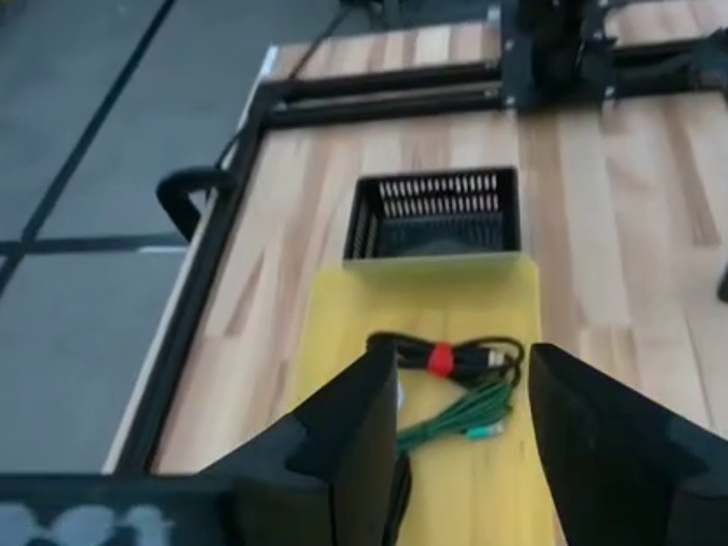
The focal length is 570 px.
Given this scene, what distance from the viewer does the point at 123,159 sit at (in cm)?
229.4

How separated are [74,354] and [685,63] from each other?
5.671ft

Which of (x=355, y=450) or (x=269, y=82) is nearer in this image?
(x=355, y=450)

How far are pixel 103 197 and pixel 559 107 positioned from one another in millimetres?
1939

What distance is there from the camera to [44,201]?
7.371 ft

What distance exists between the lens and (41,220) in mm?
2176

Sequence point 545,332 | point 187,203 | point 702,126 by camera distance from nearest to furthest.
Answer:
point 545,332, point 702,126, point 187,203

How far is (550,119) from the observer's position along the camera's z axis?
622 millimetres

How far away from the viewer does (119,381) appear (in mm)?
1639

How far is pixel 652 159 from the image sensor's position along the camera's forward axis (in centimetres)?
55.3

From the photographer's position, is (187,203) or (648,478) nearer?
(648,478)

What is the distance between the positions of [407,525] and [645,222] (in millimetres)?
344

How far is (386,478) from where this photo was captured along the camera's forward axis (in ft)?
0.30

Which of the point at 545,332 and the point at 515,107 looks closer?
the point at 545,332

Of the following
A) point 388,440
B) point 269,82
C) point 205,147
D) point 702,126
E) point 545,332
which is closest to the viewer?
point 388,440

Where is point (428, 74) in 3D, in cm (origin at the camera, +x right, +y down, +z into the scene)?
(8.2, -24.8, 69.9)

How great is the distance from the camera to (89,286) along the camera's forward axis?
1.89 meters

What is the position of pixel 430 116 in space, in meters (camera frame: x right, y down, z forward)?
(0.081, -0.189, 0.676)

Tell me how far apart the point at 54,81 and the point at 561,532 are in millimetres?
3127

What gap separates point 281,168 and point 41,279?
1620mm

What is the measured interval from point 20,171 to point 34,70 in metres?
0.83

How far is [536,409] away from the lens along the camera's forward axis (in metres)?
0.10

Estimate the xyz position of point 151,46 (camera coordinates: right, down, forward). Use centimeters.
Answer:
(-102.0, -109.7, 282.1)
